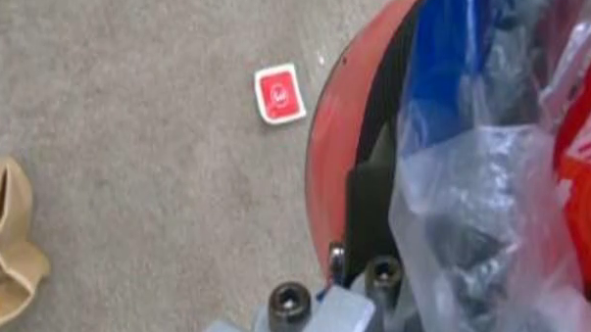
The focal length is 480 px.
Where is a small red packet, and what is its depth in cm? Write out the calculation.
Position in the image: (278, 93)
Endpoints: (256, 100), (299, 90)
Apparent size = √((299 − 256)² + (100 − 90)²) = 44 px
Physical size ≈ 4.8 cm
Distance = focal length × physical size ÷ apparent size = 480 × 4.8 ÷ 44 = 52.4 cm
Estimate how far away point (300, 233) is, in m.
0.509
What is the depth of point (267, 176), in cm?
50.6
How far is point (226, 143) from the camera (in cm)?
49.6
